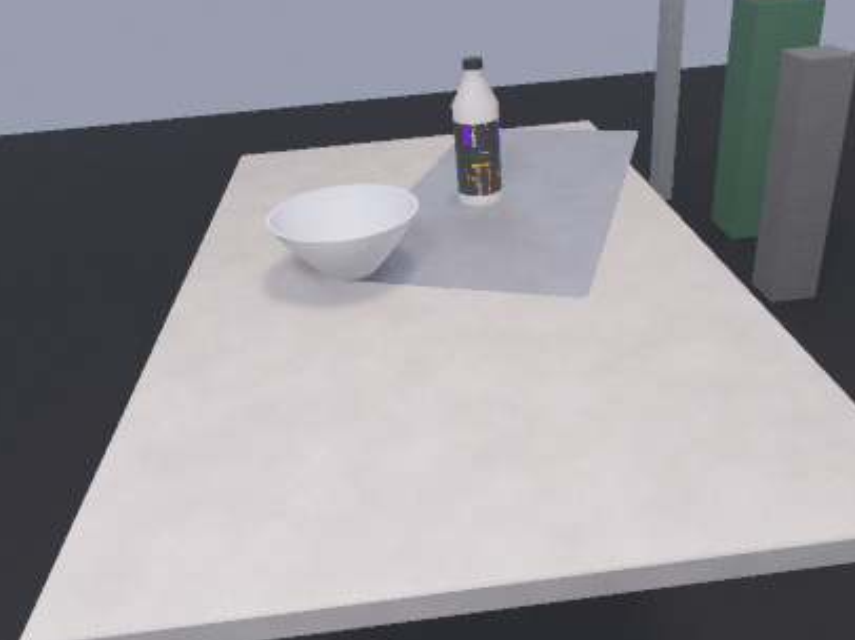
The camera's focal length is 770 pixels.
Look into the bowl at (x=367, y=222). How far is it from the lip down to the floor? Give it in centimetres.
7.4
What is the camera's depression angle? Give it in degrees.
30
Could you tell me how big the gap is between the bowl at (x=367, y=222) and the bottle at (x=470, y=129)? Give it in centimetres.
16.1
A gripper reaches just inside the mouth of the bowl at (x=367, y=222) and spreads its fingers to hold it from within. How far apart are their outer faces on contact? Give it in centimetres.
18.9
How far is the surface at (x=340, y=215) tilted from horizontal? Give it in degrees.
53
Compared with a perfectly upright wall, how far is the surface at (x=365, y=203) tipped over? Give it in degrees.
34
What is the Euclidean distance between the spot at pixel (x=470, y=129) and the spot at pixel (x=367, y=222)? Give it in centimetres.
21.9
